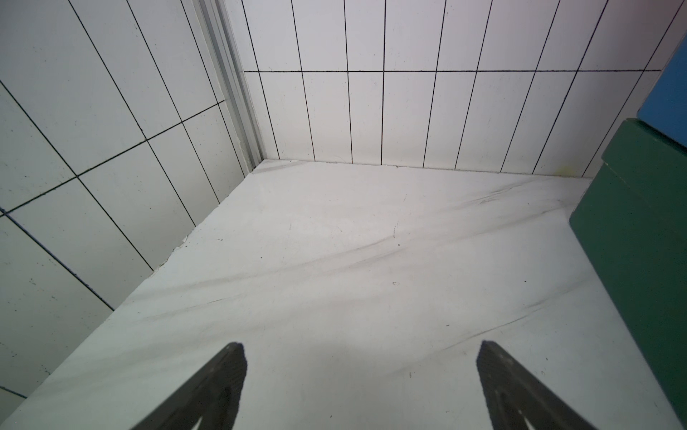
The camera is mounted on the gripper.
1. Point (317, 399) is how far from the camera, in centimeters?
It's roughly 16.7 centimeters from the lens.
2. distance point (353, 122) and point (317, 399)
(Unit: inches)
14.7 inches
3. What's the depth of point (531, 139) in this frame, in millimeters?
Maybe 384 millimeters.
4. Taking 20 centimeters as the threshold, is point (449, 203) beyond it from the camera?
Yes.
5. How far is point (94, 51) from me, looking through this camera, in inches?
Roughly 9.6 inches.
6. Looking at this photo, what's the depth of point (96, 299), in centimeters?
About 25.5 centimeters from the camera.
